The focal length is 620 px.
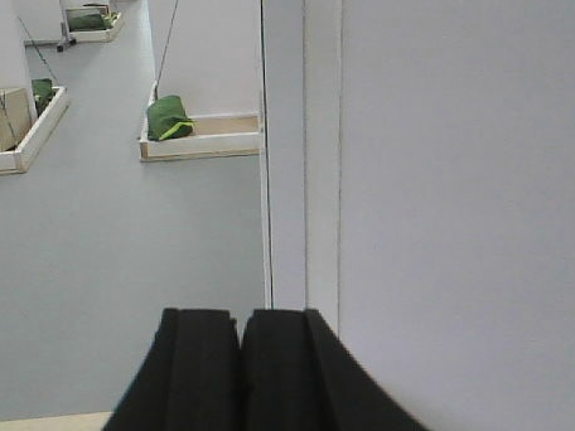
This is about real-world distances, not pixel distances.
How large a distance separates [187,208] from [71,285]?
58.9 cm

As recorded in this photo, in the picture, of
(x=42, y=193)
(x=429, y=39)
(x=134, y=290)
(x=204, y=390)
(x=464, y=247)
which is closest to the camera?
(x=204, y=390)

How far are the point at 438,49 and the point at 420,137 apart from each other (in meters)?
0.071

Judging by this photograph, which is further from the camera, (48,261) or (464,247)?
(48,261)

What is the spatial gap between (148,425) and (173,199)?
2.349 metres

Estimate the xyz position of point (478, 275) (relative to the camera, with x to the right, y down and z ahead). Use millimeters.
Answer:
(173, 54, 589)

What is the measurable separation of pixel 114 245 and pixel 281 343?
6.742 ft

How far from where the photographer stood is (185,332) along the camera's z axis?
0.100 m

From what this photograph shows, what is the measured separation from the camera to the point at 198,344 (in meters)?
0.096

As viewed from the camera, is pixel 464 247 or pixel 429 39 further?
pixel 464 247

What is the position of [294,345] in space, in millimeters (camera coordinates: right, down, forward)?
(1, 20, 98)

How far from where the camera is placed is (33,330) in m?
1.651

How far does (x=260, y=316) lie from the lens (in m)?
0.104

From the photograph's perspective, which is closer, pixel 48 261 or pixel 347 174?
pixel 347 174

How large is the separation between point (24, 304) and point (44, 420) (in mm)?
502

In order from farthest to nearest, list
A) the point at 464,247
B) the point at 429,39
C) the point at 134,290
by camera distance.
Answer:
the point at 134,290 > the point at 464,247 > the point at 429,39

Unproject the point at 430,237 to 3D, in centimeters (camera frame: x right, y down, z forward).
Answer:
(12.5, 1.9, 56.1)

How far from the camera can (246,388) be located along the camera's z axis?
0.089 meters

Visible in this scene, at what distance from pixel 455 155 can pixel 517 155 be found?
54 millimetres

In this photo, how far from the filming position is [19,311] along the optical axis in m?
1.724

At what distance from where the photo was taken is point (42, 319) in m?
1.696

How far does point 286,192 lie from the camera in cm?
53.4

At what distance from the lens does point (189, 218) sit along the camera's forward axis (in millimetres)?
2241
